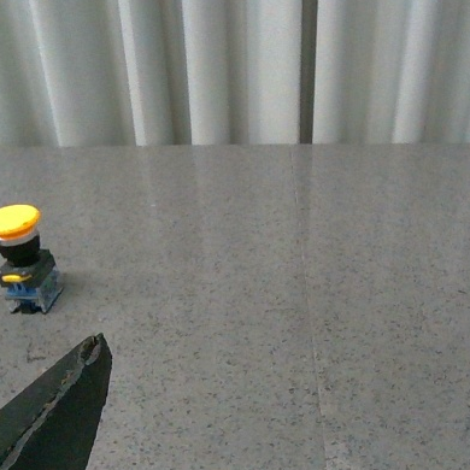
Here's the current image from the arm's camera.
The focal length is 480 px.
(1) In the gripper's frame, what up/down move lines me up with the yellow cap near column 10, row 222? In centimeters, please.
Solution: The gripper should go 8.7 centimeters down.
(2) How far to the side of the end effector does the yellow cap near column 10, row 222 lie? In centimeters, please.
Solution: That's 17.7 centimeters to the left.
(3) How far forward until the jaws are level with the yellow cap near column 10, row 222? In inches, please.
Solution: Around 8.6 inches forward.
